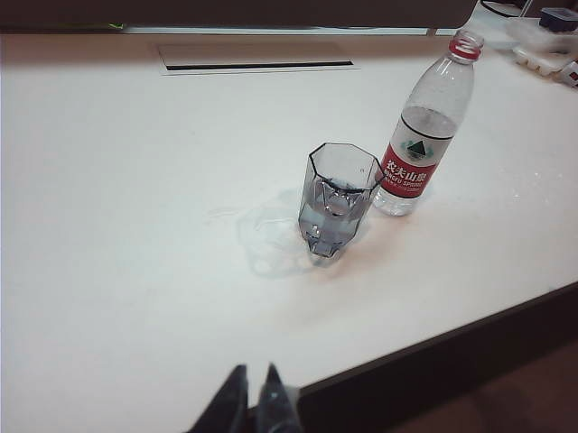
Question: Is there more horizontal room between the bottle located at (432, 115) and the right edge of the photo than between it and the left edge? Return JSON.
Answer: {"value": "no"}

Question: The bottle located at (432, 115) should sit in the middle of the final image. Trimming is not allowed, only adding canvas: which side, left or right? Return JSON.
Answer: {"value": "right"}

